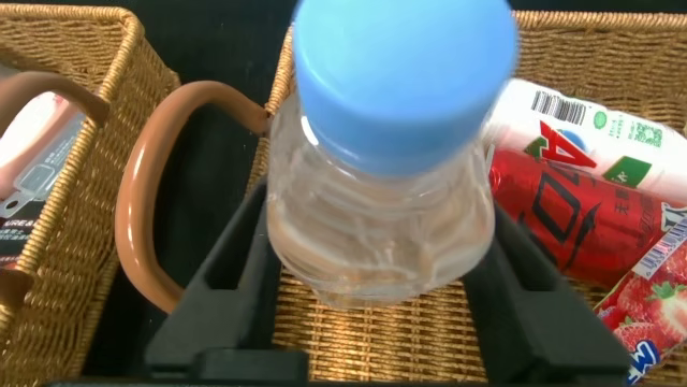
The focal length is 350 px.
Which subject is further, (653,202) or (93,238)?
(93,238)

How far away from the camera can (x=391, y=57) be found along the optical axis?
61 millimetres

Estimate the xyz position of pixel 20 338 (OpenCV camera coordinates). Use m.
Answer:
(-0.163, 0.072, 0.176)

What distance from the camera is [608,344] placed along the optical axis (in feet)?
0.251

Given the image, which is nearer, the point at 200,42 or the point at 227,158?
the point at 227,158

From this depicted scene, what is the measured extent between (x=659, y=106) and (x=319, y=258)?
319 millimetres

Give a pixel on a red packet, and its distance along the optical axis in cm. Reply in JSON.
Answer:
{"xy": [568, 204], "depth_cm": 17.8}

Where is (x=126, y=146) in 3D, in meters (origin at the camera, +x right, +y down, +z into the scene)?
(-0.149, -0.035, 0.240)

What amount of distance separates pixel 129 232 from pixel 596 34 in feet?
0.980

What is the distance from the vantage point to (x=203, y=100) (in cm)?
15.3

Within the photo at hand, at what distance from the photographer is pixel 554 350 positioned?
0.247 feet

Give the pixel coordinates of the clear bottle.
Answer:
(382, 215)

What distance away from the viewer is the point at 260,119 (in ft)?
0.604

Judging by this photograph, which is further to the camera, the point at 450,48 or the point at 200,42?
the point at 200,42

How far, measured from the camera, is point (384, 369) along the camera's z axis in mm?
205

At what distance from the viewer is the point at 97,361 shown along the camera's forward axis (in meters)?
0.221

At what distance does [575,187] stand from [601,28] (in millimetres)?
130

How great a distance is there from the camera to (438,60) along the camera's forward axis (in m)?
0.061

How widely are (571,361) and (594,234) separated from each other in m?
0.129
